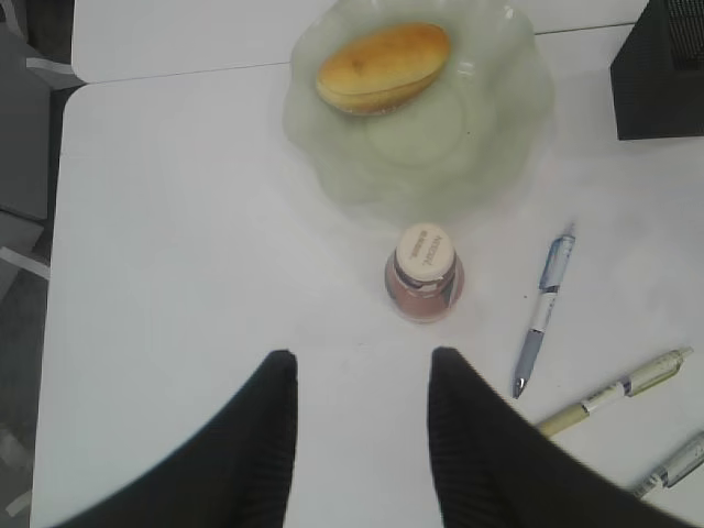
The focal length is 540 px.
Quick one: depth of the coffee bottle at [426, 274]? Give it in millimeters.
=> Depth: 299 mm.
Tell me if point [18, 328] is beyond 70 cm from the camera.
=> Yep
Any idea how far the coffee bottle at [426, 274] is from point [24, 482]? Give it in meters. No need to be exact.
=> About 1.29 m apart.
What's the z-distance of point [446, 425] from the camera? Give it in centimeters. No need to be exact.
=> Close to 10 cm.
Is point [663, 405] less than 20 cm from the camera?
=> Nope
